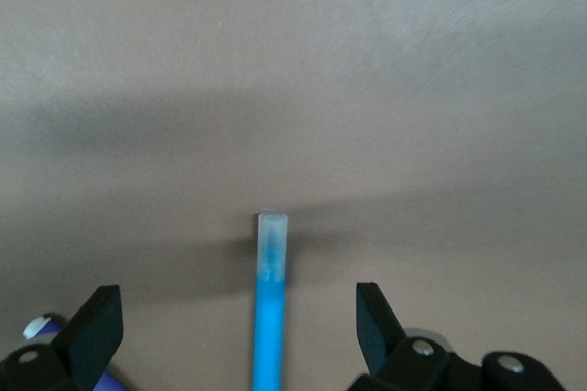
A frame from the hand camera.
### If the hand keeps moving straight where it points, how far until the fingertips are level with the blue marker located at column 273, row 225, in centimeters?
Approximately 4.8 cm.

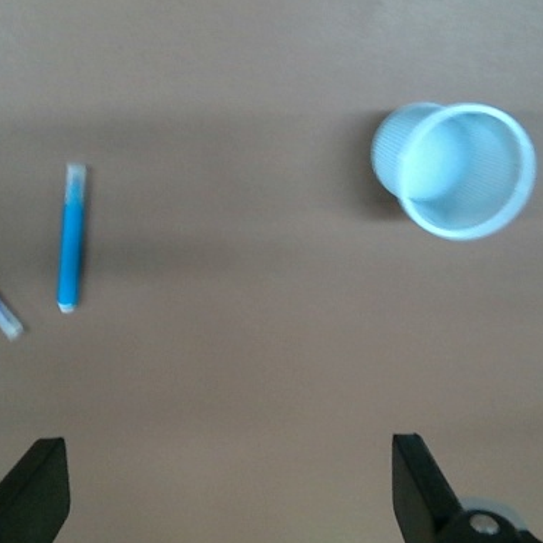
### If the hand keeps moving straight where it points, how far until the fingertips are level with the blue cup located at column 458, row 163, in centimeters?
Approximately 29.5 cm.

